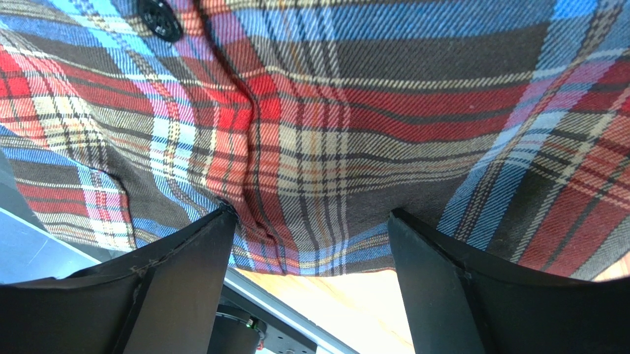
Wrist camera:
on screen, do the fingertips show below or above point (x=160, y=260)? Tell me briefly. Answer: In the picture, the fingertips are above point (x=160, y=260).
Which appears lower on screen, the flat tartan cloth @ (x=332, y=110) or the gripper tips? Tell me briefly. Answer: The gripper tips are lower in the shot.
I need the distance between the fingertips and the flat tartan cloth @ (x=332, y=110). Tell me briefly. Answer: 6.3 cm away.
